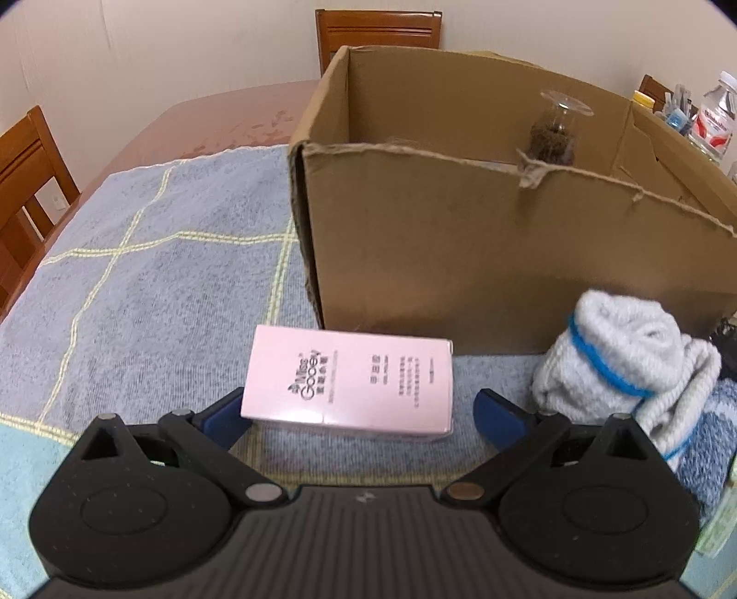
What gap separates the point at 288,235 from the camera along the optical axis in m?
0.225

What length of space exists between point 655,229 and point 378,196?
0.326 feet

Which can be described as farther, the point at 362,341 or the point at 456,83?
the point at 456,83

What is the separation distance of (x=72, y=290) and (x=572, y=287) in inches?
12.49

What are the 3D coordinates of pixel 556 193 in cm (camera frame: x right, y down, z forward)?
(5.5, -3.3, 8.3)

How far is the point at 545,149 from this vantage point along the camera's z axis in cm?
23.2

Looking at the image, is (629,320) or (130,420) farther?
(130,420)

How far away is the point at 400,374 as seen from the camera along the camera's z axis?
125mm

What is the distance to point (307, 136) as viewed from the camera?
0.086 meters

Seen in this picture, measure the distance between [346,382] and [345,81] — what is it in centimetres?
21.2

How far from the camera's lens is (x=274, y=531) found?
0.157 feet

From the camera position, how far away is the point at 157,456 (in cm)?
8.3

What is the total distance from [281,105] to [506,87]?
1.055ft

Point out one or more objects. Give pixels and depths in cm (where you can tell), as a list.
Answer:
- glass jar [553,134]
- open cardboard box [461,240]: 10.2 cm
- blue checked cloth [138,286]: 19.4 cm
- pink carton [348,383]: 12.3 cm
- rolled grey-white sock [617,364]: 9.0 cm

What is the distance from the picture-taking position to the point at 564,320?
13.4 centimetres

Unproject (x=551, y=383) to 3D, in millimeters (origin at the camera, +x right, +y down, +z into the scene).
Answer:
(69, 27, 112)

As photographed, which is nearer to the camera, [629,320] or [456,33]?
[629,320]

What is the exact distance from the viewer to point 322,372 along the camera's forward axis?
125 millimetres
